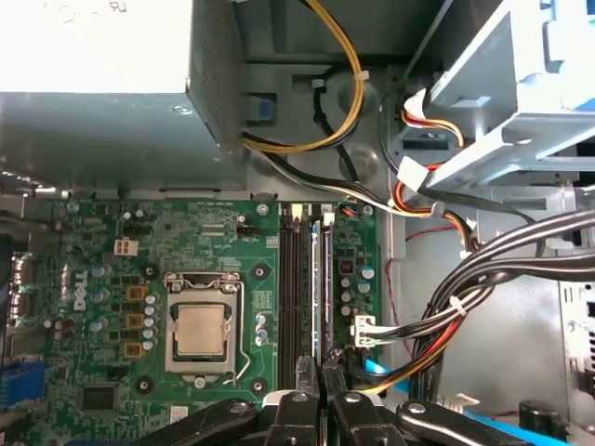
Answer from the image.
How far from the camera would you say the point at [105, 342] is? 0.24 m
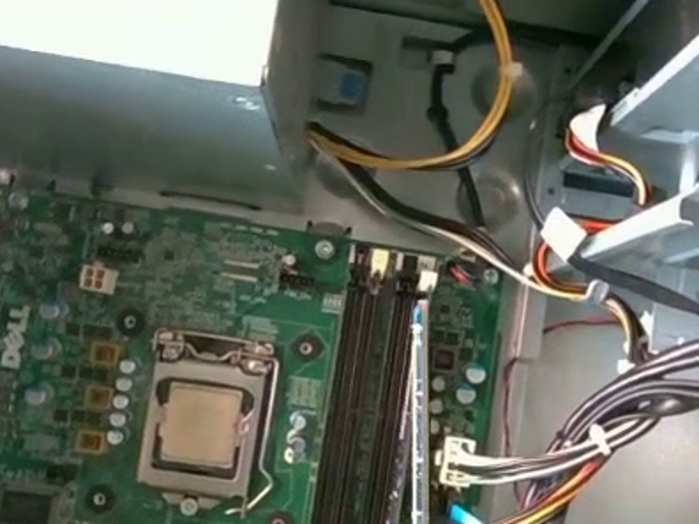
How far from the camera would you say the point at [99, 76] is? 0.18 m
